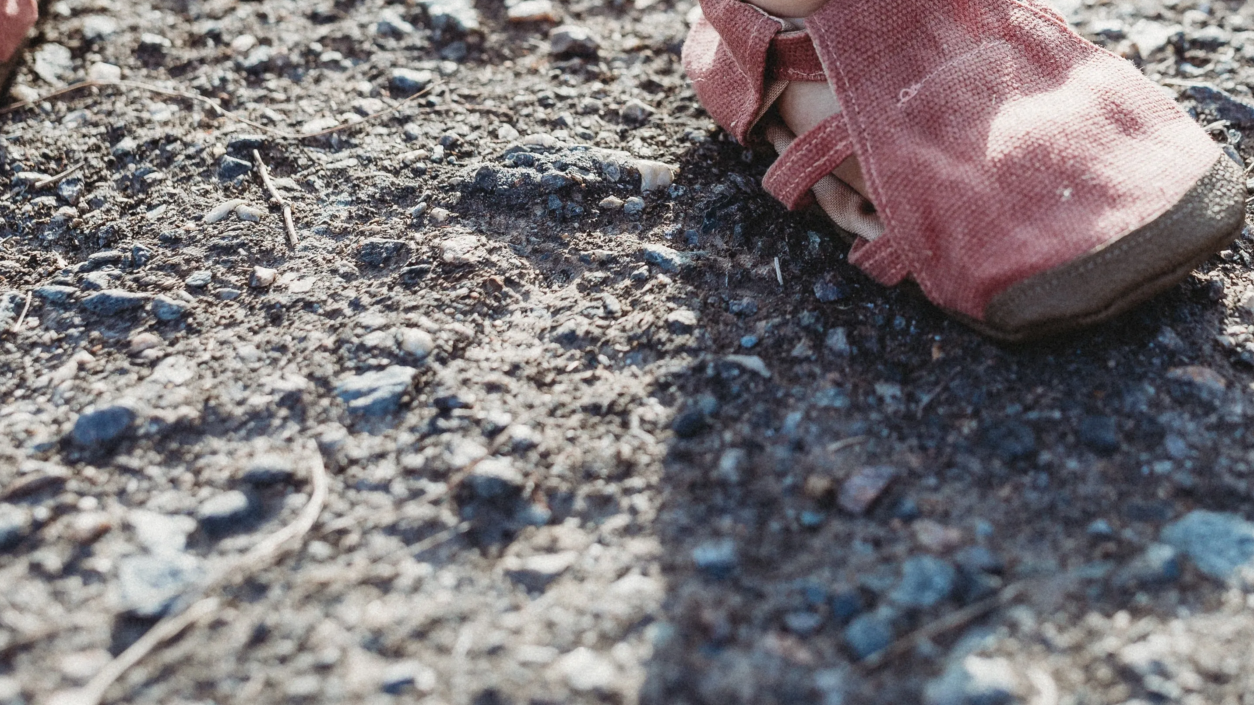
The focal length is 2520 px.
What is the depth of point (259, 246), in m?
0.55
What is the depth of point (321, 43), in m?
0.63
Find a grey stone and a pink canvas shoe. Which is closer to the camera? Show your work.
Grey stone: pixel (967, 700), depth ≈ 43.7 cm
Pink canvas shoe: pixel (972, 145), depth ≈ 51.1 cm
Depths: 43.7 < 51.1
Answer: grey stone
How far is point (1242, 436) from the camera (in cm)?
48.5
